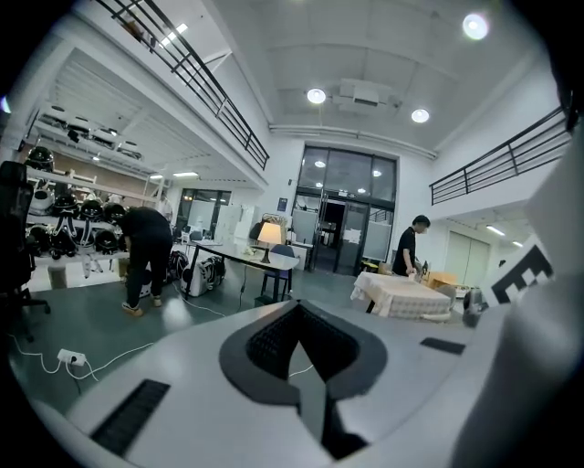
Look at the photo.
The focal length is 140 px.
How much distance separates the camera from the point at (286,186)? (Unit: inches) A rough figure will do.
176 in
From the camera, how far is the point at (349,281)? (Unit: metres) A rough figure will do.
3.66 m
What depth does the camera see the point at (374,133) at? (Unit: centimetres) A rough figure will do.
361 cm
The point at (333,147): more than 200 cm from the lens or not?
Yes
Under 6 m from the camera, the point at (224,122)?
Yes
